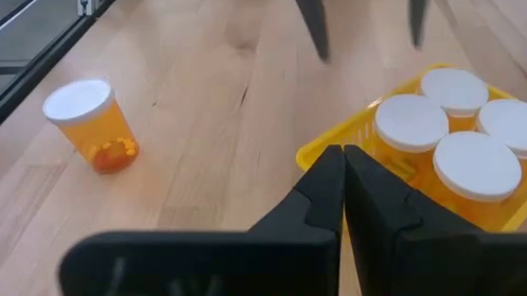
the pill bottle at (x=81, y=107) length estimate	76 millimeters
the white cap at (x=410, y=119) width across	45 millimeters
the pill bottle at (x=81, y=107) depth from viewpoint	243 millimeters
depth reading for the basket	239 millimeters
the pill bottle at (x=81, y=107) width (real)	42 millimeters
